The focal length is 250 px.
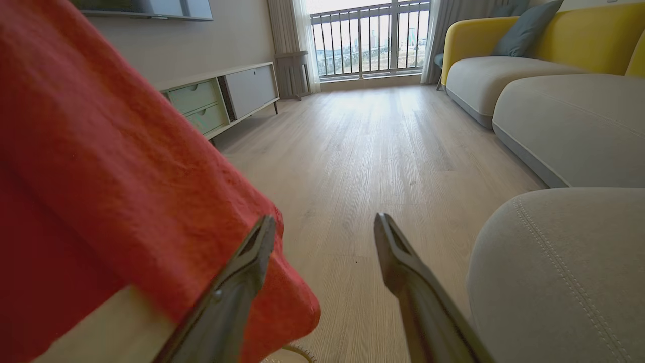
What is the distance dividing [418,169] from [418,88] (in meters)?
2.24

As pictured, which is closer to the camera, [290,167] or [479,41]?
[290,167]

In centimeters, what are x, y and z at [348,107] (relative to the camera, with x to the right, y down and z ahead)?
(28.7, -77.0, 260.2)

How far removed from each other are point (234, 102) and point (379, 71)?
2.48m

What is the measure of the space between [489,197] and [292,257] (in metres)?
0.80

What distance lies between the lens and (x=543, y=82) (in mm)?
1101

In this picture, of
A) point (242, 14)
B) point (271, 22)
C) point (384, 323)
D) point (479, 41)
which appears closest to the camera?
point (384, 323)

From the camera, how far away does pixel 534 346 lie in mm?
286

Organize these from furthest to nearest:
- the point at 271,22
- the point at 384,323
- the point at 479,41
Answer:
1. the point at 271,22
2. the point at 479,41
3. the point at 384,323

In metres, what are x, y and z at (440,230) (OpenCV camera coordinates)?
(0.407, 0.168, 0.854)

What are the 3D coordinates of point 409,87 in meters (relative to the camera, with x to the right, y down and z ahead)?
(1.119, -1.189, 3.142)

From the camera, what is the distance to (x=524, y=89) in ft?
3.67

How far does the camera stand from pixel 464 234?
82.2 centimetres

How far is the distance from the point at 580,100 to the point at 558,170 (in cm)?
25.3

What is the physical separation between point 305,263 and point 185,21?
217.8cm

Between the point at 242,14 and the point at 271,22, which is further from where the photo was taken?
the point at 271,22

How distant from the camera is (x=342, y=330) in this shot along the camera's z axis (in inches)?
23.45

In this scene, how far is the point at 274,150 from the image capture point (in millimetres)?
1740

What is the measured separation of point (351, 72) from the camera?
145.46 inches

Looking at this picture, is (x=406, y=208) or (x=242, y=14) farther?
(x=242, y=14)

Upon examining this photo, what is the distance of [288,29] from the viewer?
3217 mm

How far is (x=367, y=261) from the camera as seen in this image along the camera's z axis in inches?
30.54

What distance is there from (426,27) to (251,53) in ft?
7.47
